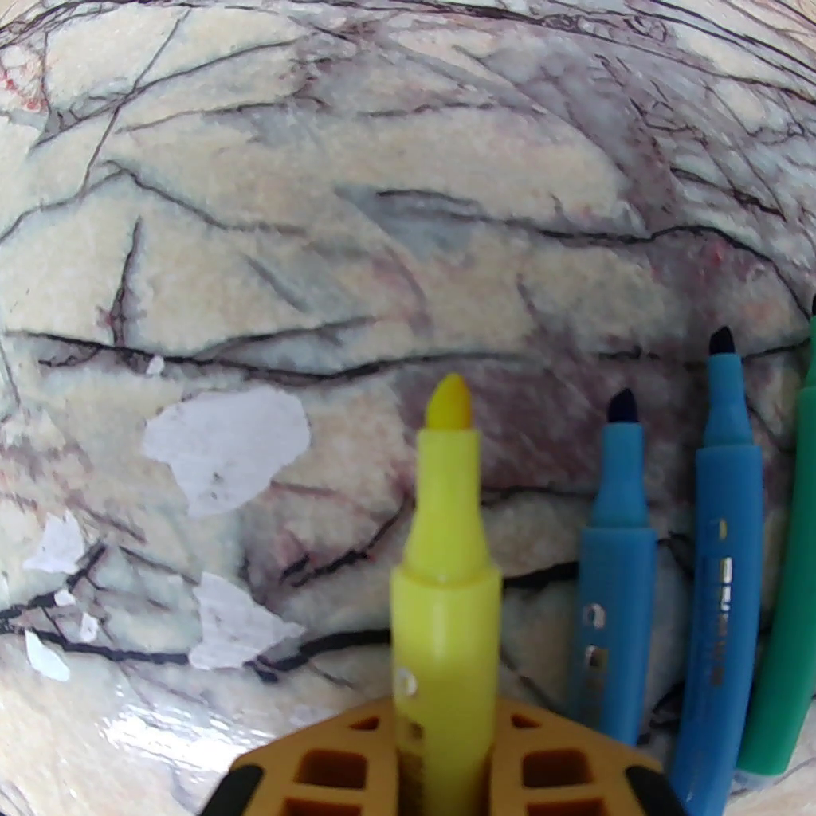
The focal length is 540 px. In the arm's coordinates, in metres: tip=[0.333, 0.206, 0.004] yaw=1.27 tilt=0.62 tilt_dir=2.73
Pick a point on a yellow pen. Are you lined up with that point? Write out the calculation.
Yellow pen: at (444, 549)
Going straight down, the gripper lands at: (459, 679)
Error right in the picture: about -0.004 m
Error up in the picture: about 0.027 m
Picture right, in the arm's axes = (cos(yaw), sin(yaw)) = (cos(1.27), sin(1.27)) = (0.296, 0.955)
Picture up, in the arm's axes = (-sin(yaw), cos(yaw)) = (-0.955, 0.296)
Move = error right * picture right + error up * picture up = -0.004 * (0.296, 0.955) + 0.027 * (-0.955, 0.296) = (-0.027, 0.004) m
New position = tip + move = (0.333, 0.206) + (-0.027, 0.004) = (0.306, 0.210) m
Length of the move = sqrt((-0.027)^2 + 0.004^2) = 0.027 m
Lined up (within 0.02 m)? 0.027 >= 0.02, so no
